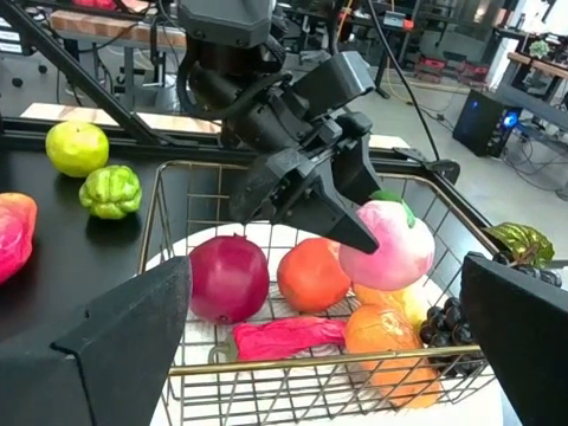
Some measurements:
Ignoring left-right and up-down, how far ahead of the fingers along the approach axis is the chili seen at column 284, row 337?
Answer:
Roughly 17.6 centimeters ahead of the tips.
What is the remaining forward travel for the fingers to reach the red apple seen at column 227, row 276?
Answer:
18.9 centimeters forward.
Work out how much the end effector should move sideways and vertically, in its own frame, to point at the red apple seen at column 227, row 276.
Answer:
To line the gripper up with the red apple seen at column 227, row 276 in its own frame, it should move 7.0 centimeters to the left and 11.1 centimeters down.
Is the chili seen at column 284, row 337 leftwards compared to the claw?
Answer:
yes
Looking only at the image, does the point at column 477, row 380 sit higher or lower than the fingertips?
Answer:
In the image, the point at column 477, row 380 appears lower than the fingertips.
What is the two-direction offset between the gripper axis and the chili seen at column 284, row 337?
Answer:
The alignment correction needed for the chili seen at column 284, row 337 in gripper coordinates is 2.2 centimeters to the left and 16.4 centimeters down.
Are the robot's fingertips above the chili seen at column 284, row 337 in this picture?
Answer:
Yes.
